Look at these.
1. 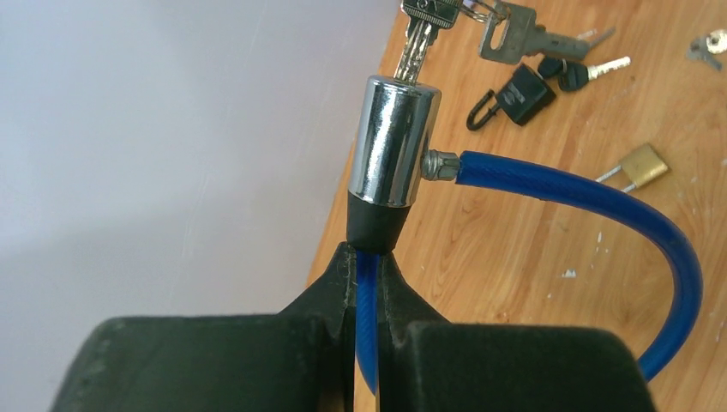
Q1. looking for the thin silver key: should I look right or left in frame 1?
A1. right

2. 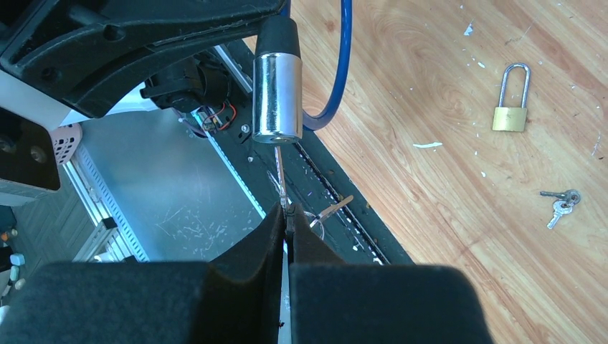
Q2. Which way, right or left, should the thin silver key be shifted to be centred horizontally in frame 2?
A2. left

